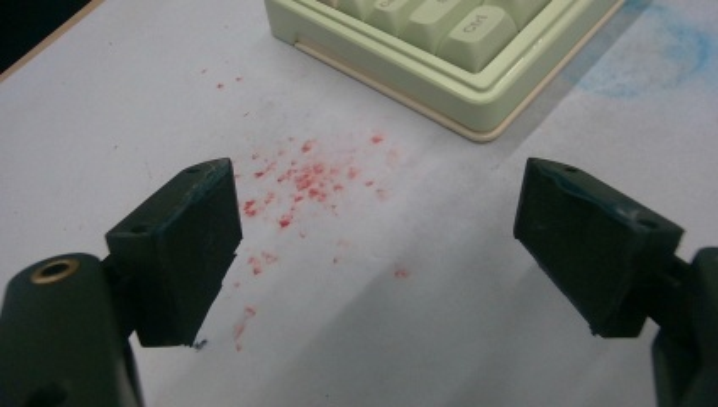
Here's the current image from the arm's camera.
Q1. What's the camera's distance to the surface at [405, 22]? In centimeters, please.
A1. About 13.9 cm.

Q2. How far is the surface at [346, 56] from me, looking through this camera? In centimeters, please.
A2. About 16.4 cm.

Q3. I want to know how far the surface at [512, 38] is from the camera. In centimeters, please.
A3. About 12.5 cm.

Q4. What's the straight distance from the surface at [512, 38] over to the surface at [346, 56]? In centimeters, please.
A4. About 7.0 cm.

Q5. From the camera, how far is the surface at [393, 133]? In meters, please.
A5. About 0.150 m.

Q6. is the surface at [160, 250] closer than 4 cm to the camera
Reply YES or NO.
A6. NO.

